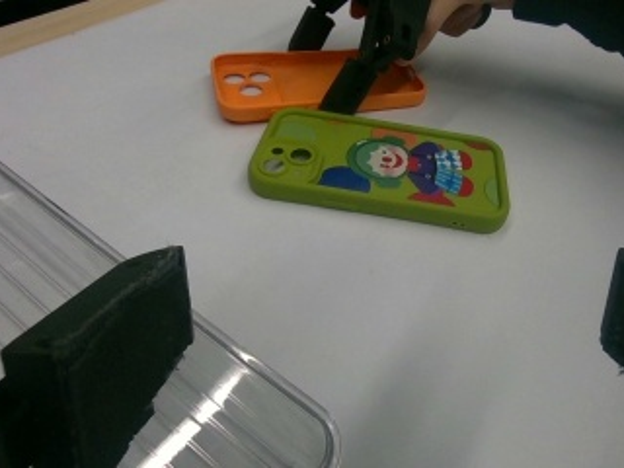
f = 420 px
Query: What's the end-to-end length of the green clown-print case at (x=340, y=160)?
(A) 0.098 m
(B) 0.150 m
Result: B
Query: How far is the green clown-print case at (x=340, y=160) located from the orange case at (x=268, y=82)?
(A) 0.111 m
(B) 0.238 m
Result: A
